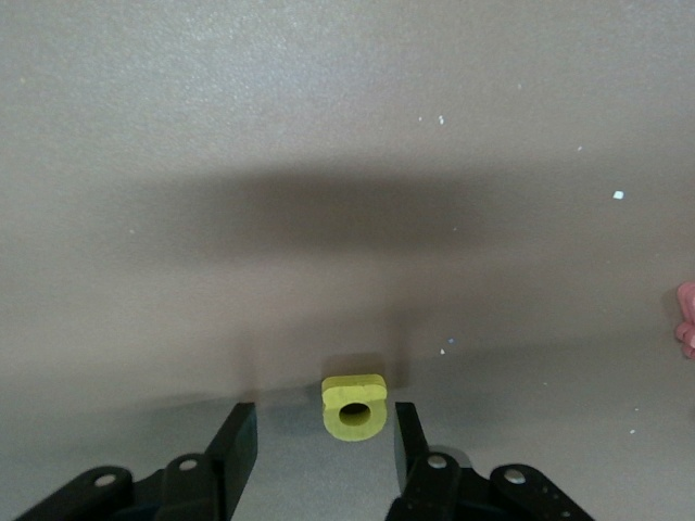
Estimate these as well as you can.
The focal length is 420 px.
The 3D distance between the point at <65, 203> and the point at <48, 282> comes to 0.028 m.
Seen from the camera, the point at <428, 149> lies at a depth of 0.136 m.
Comparing the point at <187, 495> and the point at <349, 265>, the more distant object is the point at <349, 265>.
The point at <65, 203> appears at a camera distance of 0.132 m.
